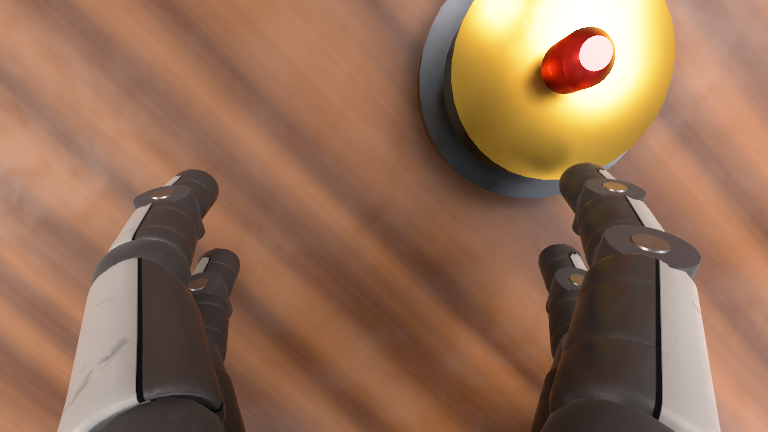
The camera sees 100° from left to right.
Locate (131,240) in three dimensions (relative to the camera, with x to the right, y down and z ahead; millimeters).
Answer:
(-62, 6, 79)

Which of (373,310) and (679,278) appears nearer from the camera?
(679,278)

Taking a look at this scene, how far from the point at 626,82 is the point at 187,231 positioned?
164mm

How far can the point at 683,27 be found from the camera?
0.515 feet

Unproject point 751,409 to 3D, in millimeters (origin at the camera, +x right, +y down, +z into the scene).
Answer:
(223, 118, 198)

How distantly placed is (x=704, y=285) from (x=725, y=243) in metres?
0.025

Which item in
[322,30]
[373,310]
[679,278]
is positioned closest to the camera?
[679,278]

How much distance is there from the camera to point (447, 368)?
0.643 ft

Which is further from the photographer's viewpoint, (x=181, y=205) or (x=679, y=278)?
(x=181, y=205)

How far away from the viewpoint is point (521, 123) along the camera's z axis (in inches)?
5.16

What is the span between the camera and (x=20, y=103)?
16.9 centimetres

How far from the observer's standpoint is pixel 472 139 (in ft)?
0.446

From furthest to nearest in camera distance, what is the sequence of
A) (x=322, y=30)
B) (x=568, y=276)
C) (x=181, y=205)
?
1. (x=322, y=30)
2. (x=568, y=276)
3. (x=181, y=205)

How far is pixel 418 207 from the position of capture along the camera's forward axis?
6.95 inches

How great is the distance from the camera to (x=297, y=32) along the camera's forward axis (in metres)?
0.160

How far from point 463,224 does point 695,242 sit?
127 millimetres

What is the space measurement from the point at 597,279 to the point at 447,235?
114 millimetres

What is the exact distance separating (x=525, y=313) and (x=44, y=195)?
27.6cm

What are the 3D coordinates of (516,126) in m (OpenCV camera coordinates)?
(0.054, -0.036, 0.132)

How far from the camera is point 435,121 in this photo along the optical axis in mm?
154

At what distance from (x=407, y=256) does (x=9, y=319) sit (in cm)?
24.0

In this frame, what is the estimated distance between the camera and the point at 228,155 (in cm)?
17.3

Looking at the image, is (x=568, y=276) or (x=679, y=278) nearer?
(x=679, y=278)
